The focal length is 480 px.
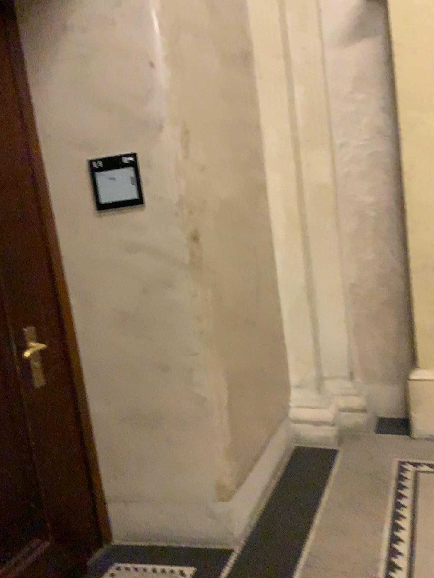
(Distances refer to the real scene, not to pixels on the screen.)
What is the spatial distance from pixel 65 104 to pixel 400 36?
1767mm

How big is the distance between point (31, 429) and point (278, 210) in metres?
1.76

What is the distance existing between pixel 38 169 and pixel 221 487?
5.13 ft

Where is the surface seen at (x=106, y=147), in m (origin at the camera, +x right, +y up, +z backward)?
(-0.44, 0.54, -1.92)

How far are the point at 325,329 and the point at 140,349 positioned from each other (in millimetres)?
1388

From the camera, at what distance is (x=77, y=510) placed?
209 cm

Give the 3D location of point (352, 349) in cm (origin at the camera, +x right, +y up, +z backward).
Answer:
(88, -43, -310)

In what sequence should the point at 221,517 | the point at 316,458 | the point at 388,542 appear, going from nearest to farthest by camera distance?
1. the point at 388,542
2. the point at 221,517
3. the point at 316,458

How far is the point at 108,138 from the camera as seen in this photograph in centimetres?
191

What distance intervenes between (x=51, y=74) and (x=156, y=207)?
675mm

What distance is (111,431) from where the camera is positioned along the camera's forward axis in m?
2.14

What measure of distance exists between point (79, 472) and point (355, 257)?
1999mm

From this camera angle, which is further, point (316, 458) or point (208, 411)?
point (316, 458)

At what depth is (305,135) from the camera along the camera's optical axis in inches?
113

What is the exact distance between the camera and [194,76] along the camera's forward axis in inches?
81.6

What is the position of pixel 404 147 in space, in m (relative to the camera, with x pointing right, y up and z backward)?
(1.02, 0.74, -2.61)

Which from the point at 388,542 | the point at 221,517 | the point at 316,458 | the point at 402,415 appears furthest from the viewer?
the point at 402,415

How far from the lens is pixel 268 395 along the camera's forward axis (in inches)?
106

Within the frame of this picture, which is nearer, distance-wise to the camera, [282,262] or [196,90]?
[196,90]

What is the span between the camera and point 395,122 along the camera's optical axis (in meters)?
2.72

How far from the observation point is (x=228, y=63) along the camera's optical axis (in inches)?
95.6

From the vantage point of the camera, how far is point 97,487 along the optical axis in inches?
86.2

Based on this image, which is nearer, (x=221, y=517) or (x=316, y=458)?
(x=221, y=517)
